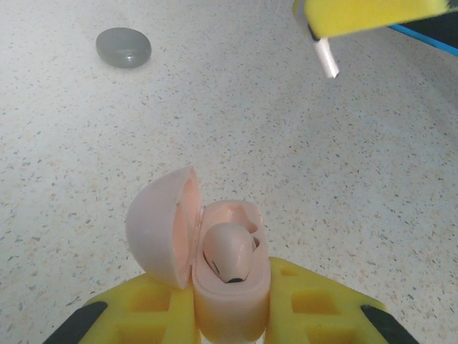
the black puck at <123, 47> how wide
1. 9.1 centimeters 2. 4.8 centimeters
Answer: 2
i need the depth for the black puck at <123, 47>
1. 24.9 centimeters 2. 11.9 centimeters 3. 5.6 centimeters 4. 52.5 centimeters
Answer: 1
